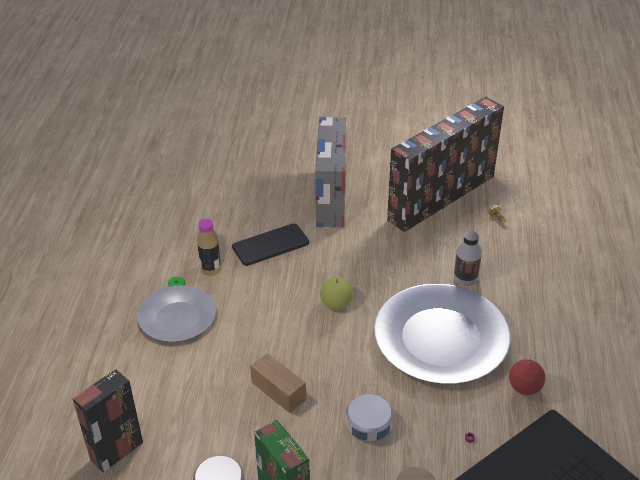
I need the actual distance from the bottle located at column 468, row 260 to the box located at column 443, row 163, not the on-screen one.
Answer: 0.26 metres.
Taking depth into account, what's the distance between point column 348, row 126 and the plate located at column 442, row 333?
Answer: 0.75 metres.
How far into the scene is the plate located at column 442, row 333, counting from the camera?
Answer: 1.83 metres.
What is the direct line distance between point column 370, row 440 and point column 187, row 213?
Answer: 0.75 metres.
